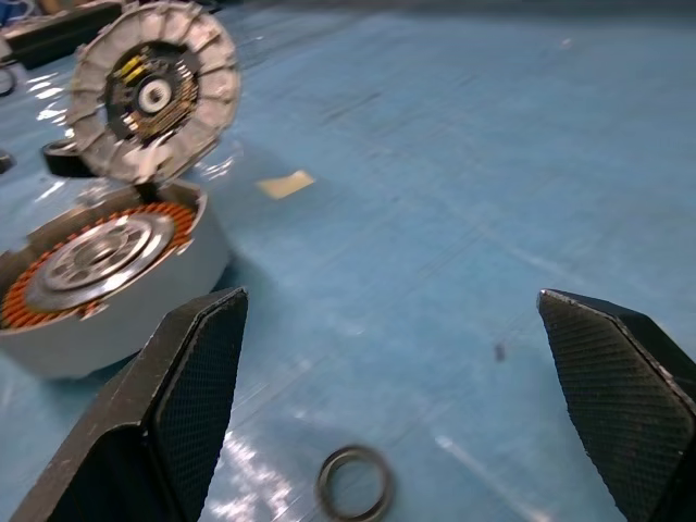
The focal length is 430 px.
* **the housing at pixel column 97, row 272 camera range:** 162 mm
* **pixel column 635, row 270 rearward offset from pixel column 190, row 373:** 80 mm
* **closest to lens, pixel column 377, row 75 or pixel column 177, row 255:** pixel column 177, row 255
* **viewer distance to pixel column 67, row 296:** 154 mm
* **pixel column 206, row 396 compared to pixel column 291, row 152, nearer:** pixel column 206, row 396
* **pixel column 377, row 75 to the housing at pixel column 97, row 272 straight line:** 287 mm
